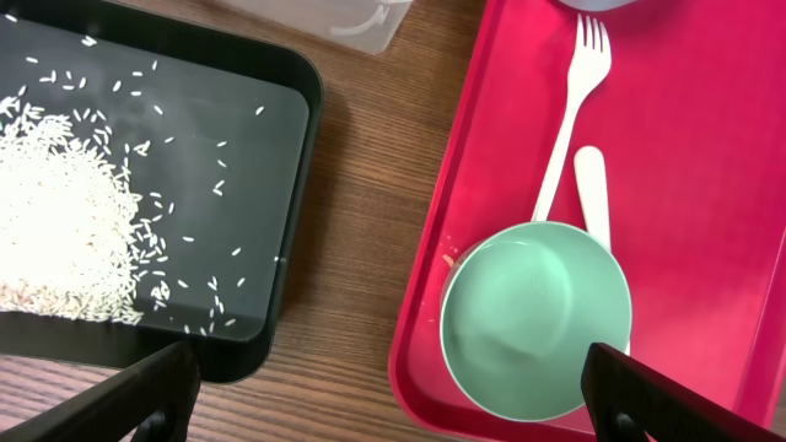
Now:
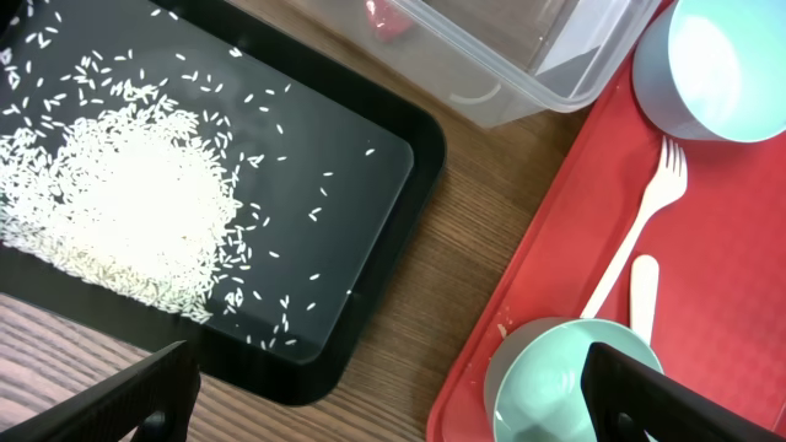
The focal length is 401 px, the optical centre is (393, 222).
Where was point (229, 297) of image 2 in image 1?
[154, 292]
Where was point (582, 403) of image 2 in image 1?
[552, 314]
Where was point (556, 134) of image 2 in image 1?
[460, 41]
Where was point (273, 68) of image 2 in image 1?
[133, 47]
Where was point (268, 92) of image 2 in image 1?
[136, 75]
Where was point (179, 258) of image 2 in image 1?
[92, 265]
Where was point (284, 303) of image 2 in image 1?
[212, 286]
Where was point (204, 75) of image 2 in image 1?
[63, 73]
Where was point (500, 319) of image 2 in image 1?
[443, 250]
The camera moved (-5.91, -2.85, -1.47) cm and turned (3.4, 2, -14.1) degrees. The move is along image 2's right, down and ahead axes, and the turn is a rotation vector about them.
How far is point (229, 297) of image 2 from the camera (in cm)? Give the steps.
Match in image 1: (154, 292)
Lens distortion: small
Without the rotation = (154, 292) rotated by (-3.4, -2, 14.1) degrees = (120, 254)
Shift in x = 120 - 229 = -109 px
Pixels from centre = 120 - 393 = -273 px
Depth = (focal length · move right - pixels from centre · move ahead) / shift = (401 · (-5.91) - (-273) · (-1.47)) / (-109) = (-2369.91 - 401.31) / (-109) = -2771.22 / (-109) = 25.4 cm
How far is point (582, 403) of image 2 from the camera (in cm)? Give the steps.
Match in image 1: (552, 314)
Lens distortion: small
Without the rotation = (552, 314) rotated by (-3.4, -2, 14.1) degrees = (509, 373)
Shift in x = 509 - 582 = -73 px
Pixels from centre = 509 - 393 = 116 px
Depth = (focal length · move right - pixels from centre · move ahead) / shift = (401 · (-5.91) - 116 · (-1.47)) / (-73) = (-2369.91 - (-170.52)) / (-73) = -2199.39 / (-73) = 30.1 cm
